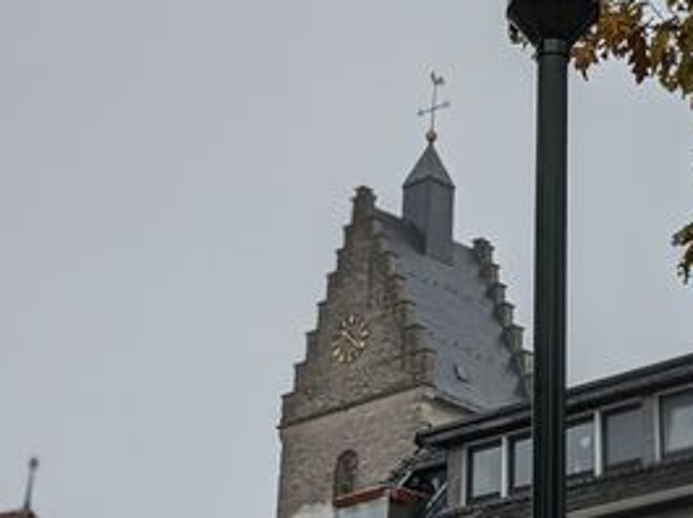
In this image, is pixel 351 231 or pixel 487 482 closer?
pixel 487 482

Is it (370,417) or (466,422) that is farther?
(370,417)

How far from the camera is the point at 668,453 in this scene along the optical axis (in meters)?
22.5

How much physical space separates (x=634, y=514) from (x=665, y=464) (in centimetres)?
101

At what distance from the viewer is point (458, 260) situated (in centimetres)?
7000

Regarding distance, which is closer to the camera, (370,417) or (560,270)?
(560,270)

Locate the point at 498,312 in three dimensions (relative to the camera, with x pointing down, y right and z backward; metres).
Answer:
(2.14, 6.05, -69.40)

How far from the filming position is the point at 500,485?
80.7 ft

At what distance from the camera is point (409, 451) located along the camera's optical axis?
2405 inches

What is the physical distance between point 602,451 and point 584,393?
859 millimetres

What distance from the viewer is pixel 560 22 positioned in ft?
17.5

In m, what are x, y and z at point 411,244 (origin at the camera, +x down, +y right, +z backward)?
(-0.56, 2.57, -68.39)

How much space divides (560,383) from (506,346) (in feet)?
211

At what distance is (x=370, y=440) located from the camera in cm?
6274

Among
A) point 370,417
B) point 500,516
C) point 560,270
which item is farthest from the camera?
point 370,417

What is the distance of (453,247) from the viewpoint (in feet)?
230

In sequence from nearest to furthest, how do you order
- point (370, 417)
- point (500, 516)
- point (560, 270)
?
point (560, 270) → point (500, 516) → point (370, 417)

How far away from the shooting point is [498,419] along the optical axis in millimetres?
24750

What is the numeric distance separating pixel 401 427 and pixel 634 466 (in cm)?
3923

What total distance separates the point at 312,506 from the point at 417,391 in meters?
5.78

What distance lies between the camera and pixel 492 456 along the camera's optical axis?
24.9 metres

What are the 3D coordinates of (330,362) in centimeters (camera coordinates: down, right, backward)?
(387, -58, -6561)

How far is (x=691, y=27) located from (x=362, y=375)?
184ft
